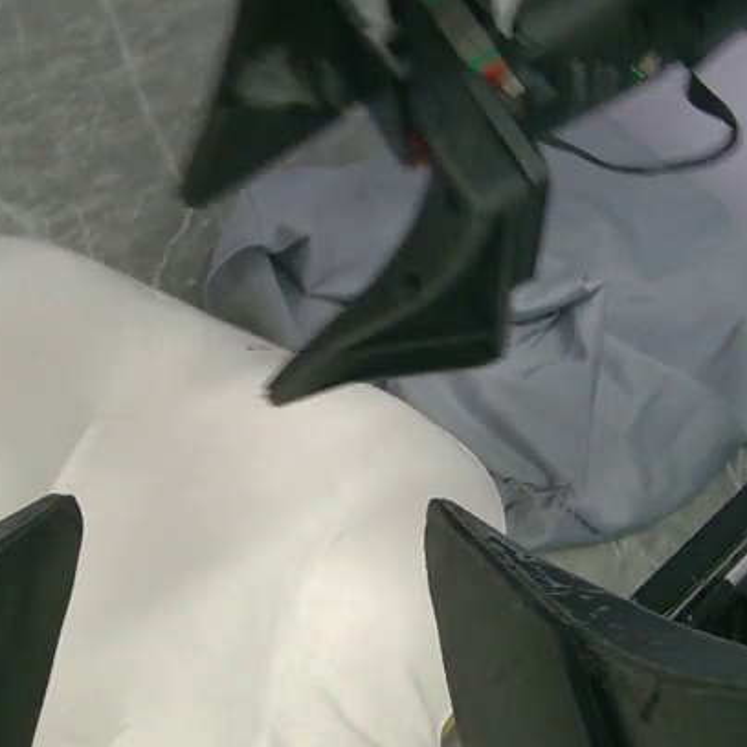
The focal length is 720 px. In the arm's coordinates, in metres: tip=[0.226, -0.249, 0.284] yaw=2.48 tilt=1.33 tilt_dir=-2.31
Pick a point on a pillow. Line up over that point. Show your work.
Pillow: at (173, 571)
Going straight down, the gripper lands at: (158, 655)
Error right in the picture ≈ 0.004 m
Error up in the picture ≈ 0.037 m
Picture right, in the arm's axes = (cos(yaw), sin(yaw)) = (cos(2.48), sin(2.48)) = (-0.789, 0.614)
Picture up, in the arm's axes = (-sin(yaw), cos(yaw)) = (-0.614, -0.789)
Move = error right × picture right + error up × picture up = 0.004 × (-0.789, 0.614) + 0.037 × (-0.614, -0.789) = (-0.026, -0.027) m
Goal = tip + move = (0.226, -0.249) + (-0.026, -0.027) = (0.200, -0.276) m
Length of the move = √((-0.026)² + (-0.027)²) = 0.037 m
Lined up before the move (within 0.02 m)? 0.037 ≥ 0.02, so no
